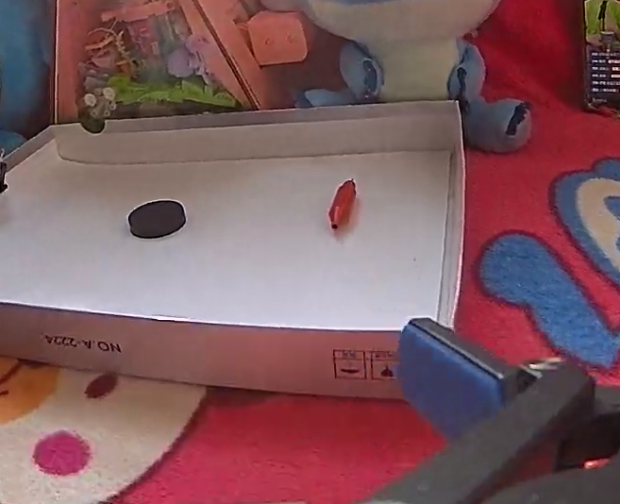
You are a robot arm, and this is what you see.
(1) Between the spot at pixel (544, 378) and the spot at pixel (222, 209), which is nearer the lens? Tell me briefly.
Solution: The spot at pixel (544, 378), by the look of it.
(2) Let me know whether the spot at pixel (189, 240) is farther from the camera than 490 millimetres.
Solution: No.
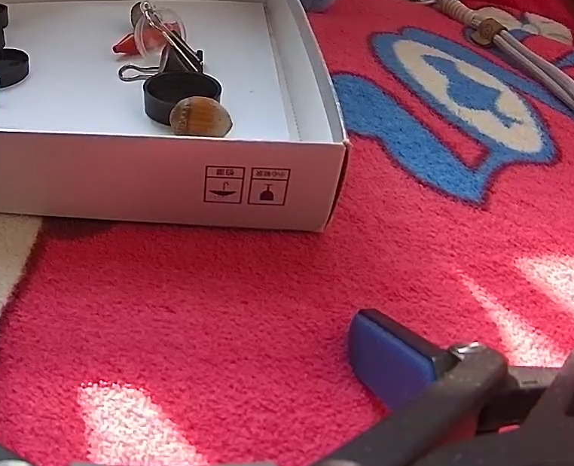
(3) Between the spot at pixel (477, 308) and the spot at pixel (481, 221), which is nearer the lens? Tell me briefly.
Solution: The spot at pixel (477, 308), by the look of it.
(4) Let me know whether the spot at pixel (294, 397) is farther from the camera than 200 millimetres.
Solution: No.
